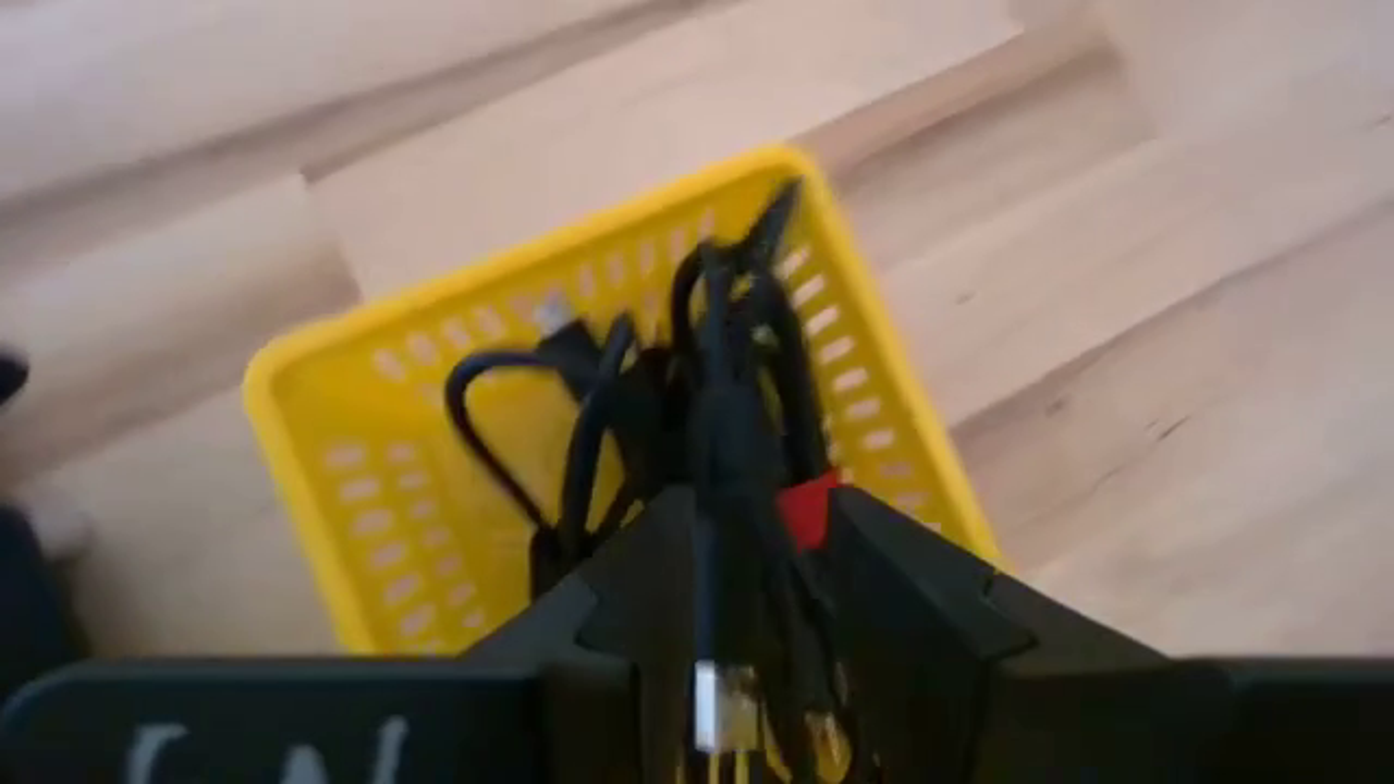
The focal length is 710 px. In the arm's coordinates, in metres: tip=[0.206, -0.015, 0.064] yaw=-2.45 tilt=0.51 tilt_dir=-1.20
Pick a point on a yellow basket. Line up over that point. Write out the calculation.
Yellow basket: pixel (414, 532)
Going straight down, the gripper lands at: (745, 517)
Offset right in the picture ≈ -0.064 m
Offset up in the picture ≈ -0.004 m
Picture right, in the arm's axes = (cos(yaw), sin(yaw)) = (cos(-2.45), sin(-2.45)) = (-0.770, -0.638)
Picture up, in the arm's axes = (-sin(yaw), cos(yaw)) = (0.638, -0.770)
Move = offset right * picture right + offset up * picture up = -0.064 * (-0.770, -0.638) + (-0.004) * (0.638, -0.770) = (0.047, 0.044) m
Target = tip + move = (0.206, -0.015) + (0.047, 0.044) = (0.253, 0.029) m
Length of the move = sqrt(0.047^2 + 0.044^2) = 0.064 m
Lined up before moving (within 0.02 m)? 0.064 >= 0.02, so no
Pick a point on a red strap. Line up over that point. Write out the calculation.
Red strap: pixel (806, 497)
Going straight down, the gripper lands at: (745, 517)
Offset right in the picture ≈ 0.012 m
Offset up in the picture ≈ 0.004 m
Picture right, in the arm's axes = (cos(yaw), sin(yaw)) = (cos(-2.45), sin(-2.45)) = (-0.770, -0.638)
Picture up, in the arm's axes = (-sin(yaw), cos(yaw)) = (0.638, -0.770)
Move = offset right * picture right + offset up * picture up = 0.012 * (-0.770, -0.638) + 0.004 * (0.638, -0.770) = (-0.007, -0.011) m
Target = tip + move = (0.206, -0.015) + (-0.007, -0.011) = (0.199, -0.026) m
Length of the move = sqrt((-0.007)^2 + (-0.011)^2) = 0.013 m
Lined up before moving (within 0.02 m)? 0.013 < 0.02, so yes
